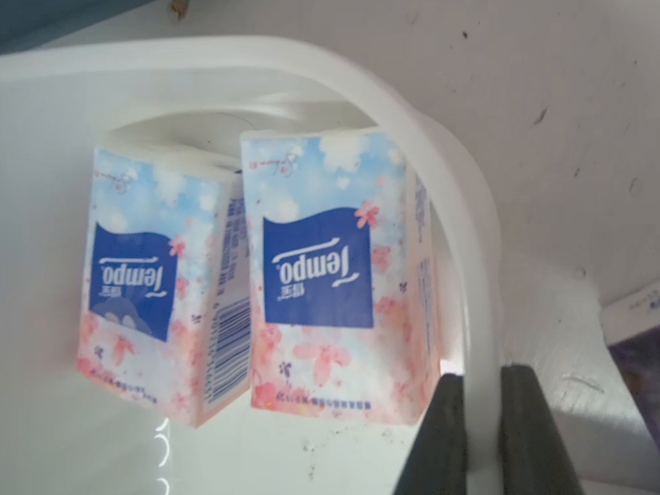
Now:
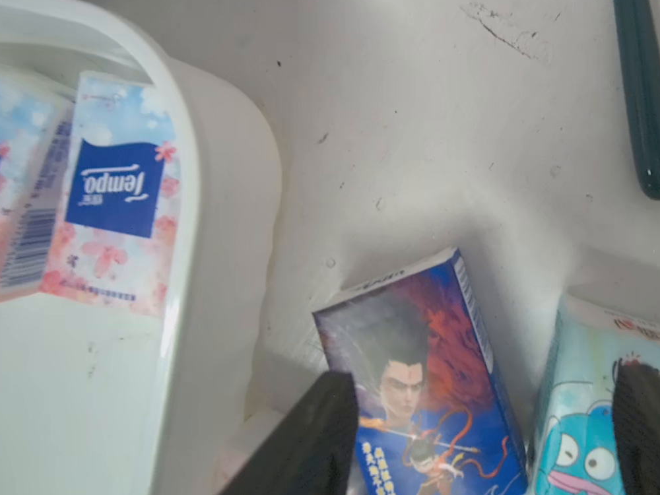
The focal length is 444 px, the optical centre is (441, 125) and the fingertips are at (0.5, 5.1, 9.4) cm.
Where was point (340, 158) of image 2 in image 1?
[567, 138]
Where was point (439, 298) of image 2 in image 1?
out of view
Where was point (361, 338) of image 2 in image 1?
out of view
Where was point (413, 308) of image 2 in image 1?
out of view
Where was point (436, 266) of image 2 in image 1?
out of view
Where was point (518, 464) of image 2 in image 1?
out of view
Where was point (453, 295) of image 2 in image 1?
out of view
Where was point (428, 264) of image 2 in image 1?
out of view
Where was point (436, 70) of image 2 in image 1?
out of view
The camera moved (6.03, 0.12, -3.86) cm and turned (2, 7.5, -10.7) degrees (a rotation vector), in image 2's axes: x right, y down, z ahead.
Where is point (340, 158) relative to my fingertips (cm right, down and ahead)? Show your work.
Match in image 1: (567, 138)
Lens distortion: small
Corrected for the turn = (567, 138) rotated by (-2, -7.5, 10.7) degrees = (501, 170)
Shift in x = 501 - 340 = 161 px
Pixels from centre = 501 - 441 = 60 px
Depth = (focal length · move right - pixels from centre · move ahead) / shift = (444 · 6.03 - 60 · (-3.86)) / 161 = (2677.32 - (-231.6)) / 161 = 2908.92 / 161 = 18.1 cm
Right of the camera = (x - centre x) · depth / focal length = (340 - 441) · 18.1 / 444 = -4.1 cm
Down from the camera = (y - centre y) · depth / focal length = (158 - 125) · 18.1 / 444 = 1.3 cm
From the fingertips = (right, down, depth) - fingertips = (-4.1, 1.3, 18.1) - (0.5, 5.1, 9.4) = (-4.6, -3.8, 8.7) cm
Between the fingers? no
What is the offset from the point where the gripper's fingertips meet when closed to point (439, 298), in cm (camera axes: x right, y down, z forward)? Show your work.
Match in image 1: out of view, so can't triangulate
Depth ≈ 14.8 cm
Right of the camera ≈ -0.1 cm
Down from the camera ≈ 5.4 cm
From the fingertips = (right, down, depth) - fingertips = (-0.1, 5.4, 14.8) - (0.5, 5.1, 9.4) = (-0.6, 0.3, 5.4) cm
Between the fingers? no
